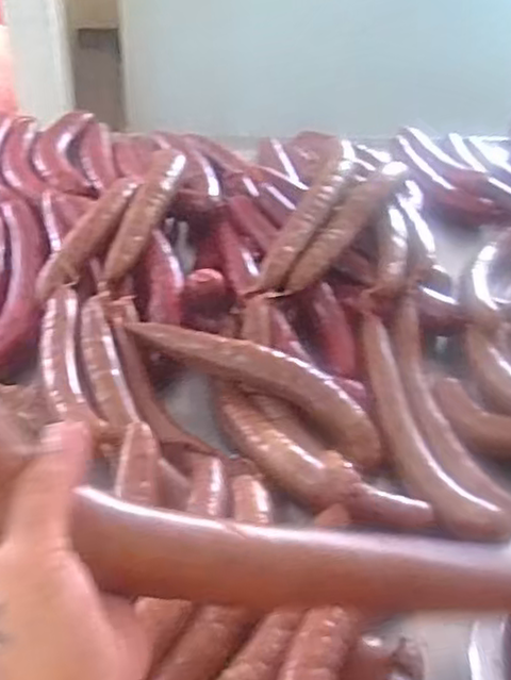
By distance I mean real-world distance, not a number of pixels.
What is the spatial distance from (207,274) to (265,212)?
0.543 ft

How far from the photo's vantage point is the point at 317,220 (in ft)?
2.73

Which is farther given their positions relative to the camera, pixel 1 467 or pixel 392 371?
pixel 392 371

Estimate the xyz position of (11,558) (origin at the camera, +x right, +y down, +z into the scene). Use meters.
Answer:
(-0.085, 0.076, 0.251)

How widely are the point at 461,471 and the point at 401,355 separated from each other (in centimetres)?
15.7

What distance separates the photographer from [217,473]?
0.60m

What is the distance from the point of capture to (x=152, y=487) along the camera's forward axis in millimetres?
579

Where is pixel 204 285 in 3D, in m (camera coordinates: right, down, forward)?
(-0.051, -0.054, 0.741)

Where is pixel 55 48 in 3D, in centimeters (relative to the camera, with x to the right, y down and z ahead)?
(-51.7, -75.2, 194.7)

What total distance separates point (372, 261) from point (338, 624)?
0.51 metres

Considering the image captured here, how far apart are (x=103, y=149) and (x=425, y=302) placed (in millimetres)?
523

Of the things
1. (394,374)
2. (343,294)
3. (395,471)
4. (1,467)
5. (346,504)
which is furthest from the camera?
(343,294)

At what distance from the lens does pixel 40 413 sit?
65.5cm

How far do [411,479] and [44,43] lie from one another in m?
1.66

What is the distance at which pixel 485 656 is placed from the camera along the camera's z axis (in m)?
0.44

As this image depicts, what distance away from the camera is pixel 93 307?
731 mm

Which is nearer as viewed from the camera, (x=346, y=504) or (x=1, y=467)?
(x=1, y=467)

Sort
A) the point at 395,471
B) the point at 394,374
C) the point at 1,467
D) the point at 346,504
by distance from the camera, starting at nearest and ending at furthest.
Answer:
1. the point at 1,467
2. the point at 346,504
3. the point at 395,471
4. the point at 394,374

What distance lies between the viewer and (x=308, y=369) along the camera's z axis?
69.1cm

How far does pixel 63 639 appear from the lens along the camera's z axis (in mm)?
247

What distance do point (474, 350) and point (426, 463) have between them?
173 millimetres

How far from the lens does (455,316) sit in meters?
0.81

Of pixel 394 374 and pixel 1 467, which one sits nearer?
pixel 1 467
